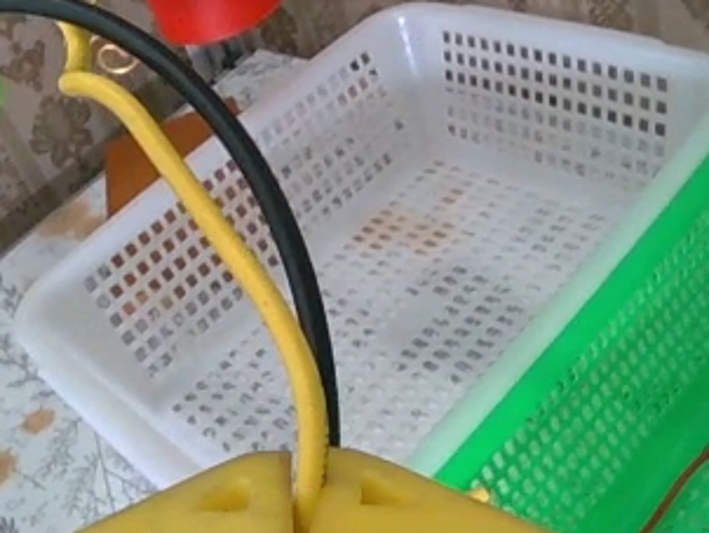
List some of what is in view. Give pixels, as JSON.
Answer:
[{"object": "yellow cable", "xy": [212, 224]}, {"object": "yellow strand", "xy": [261, 304]}]

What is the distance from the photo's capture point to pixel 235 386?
0.56 metres

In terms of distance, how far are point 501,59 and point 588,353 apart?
0.811ft

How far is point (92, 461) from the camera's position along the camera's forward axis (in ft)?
1.81

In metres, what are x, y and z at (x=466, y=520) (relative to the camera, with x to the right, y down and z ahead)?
(0.009, 0.021, 0.079)

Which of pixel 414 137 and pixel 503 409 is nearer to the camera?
pixel 503 409

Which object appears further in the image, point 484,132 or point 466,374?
point 484,132

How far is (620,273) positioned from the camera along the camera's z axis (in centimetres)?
41.3

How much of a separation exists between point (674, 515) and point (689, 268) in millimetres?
111

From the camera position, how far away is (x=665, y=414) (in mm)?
454

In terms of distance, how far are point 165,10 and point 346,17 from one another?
0.28m

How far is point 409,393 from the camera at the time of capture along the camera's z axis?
520 millimetres

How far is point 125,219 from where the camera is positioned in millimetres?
532

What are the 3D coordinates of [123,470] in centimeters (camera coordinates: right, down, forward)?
(-13.5, 11.7, 54.1)

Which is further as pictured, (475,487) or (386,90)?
(386,90)

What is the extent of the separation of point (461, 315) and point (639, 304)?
139mm

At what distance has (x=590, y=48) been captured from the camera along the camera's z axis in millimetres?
534

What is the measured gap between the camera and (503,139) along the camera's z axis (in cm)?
62.2
